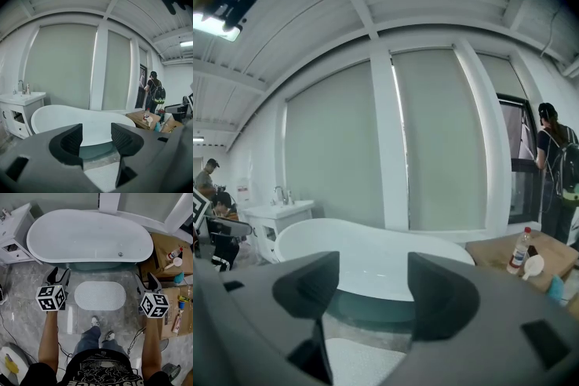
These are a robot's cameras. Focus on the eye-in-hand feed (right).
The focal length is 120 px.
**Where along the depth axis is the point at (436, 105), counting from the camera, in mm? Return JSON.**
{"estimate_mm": 1009}

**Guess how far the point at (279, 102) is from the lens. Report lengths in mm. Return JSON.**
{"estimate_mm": 1261}

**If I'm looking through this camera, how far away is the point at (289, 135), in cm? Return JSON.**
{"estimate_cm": 142.0}

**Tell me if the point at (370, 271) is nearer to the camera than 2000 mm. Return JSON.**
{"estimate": true}

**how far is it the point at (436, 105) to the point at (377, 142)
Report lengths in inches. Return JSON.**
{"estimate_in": 28.2}

